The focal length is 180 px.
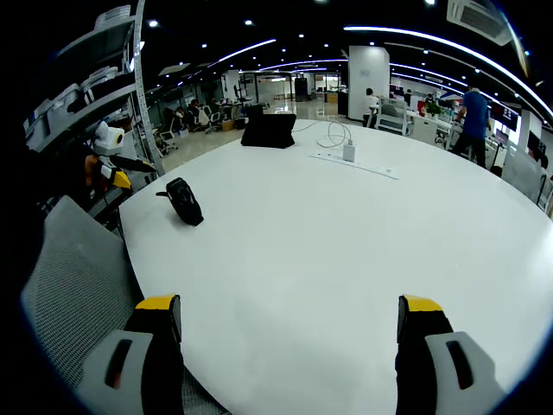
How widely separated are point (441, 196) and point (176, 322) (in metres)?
0.565

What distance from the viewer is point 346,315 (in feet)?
0.622

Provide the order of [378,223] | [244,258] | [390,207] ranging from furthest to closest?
[390,207], [378,223], [244,258]

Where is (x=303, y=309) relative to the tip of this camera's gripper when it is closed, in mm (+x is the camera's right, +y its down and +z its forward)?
(21, 57, 79)

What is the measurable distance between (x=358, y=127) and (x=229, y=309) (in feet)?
3.524

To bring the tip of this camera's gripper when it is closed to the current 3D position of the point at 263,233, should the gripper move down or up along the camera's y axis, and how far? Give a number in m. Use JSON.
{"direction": "up", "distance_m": 0.027}

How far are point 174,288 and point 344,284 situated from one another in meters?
0.254

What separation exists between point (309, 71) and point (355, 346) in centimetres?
715.7

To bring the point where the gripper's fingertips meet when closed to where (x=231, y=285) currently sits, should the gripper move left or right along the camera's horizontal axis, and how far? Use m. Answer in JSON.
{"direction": "left", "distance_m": 0.078}

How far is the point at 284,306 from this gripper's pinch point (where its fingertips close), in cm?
10.1

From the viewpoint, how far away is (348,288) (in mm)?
219

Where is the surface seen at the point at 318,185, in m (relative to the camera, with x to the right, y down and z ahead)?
(0.083, -0.065, 0.427)

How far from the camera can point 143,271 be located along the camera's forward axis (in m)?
0.257

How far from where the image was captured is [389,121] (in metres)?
2.281

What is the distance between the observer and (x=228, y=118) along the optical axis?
4680 millimetres

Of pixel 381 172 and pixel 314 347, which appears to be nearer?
pixel 314 347

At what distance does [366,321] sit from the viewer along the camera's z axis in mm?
178

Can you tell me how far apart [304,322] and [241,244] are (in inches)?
6.53

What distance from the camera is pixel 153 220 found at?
38.1 cm

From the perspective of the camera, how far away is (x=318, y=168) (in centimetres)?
50.1

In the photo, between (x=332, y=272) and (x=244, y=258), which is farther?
(x=244, y=258)

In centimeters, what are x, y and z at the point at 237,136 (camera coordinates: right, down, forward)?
(-103.8, -172.5, 379.8)

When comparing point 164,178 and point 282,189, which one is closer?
point 282,189

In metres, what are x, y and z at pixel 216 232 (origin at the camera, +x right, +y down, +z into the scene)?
(-0.126, 0.036, 0.328)

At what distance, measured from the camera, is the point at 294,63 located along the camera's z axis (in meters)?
4.904

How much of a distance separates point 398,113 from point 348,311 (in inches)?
121.00

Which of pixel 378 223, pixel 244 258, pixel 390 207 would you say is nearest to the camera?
pixel 244 258
